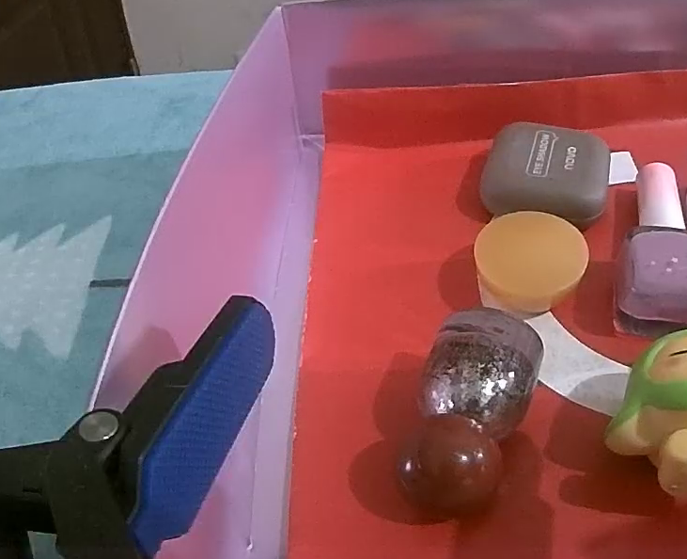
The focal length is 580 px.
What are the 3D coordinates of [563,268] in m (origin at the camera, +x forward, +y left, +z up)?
(0.175, -0.069, 0.002)

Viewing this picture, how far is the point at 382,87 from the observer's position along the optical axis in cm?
23.8

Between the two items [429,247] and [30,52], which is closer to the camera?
[429,247]

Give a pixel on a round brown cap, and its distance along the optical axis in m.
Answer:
(450, 470), 0.130 m

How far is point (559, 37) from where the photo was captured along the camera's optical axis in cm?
22.2

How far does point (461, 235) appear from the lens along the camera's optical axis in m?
0.213

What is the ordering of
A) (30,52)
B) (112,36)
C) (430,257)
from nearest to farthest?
(430,257), (30,52), (112,36)

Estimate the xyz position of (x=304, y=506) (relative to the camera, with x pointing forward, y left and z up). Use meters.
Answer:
(0.151, 0.013, -0.062)

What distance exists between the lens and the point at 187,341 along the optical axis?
143 mm

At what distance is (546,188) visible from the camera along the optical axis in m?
0.198

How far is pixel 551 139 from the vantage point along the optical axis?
0.213m

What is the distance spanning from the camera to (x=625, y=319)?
0.570 ft

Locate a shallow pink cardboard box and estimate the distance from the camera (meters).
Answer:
(226,149), 0.176 meters

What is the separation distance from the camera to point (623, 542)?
4.95 inches

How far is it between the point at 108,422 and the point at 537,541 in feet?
0.344

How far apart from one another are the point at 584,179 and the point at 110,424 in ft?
0.588

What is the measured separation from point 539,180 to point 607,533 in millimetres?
126

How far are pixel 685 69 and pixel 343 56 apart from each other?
0.162m

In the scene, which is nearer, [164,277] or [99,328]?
[164,277]
